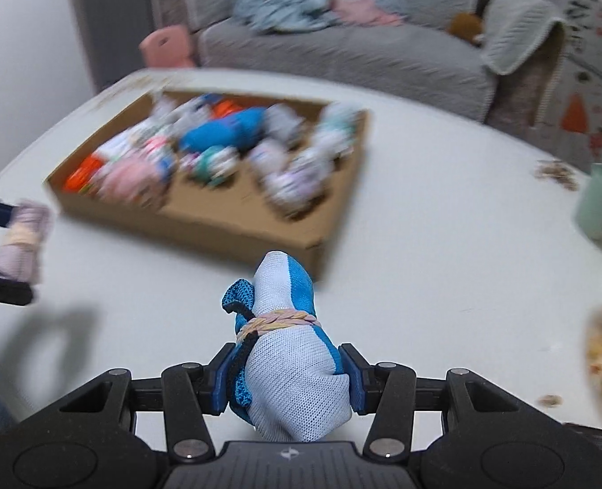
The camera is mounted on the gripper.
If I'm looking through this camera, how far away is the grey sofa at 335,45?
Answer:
101.2 cm or so.
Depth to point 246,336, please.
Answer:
I'd say 11.7 cm.
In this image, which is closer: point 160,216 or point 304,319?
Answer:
Point 304,319 is closer to the camera.
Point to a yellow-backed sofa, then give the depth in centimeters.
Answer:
This image doesn't seem to have a yellow-backed sofa in it.
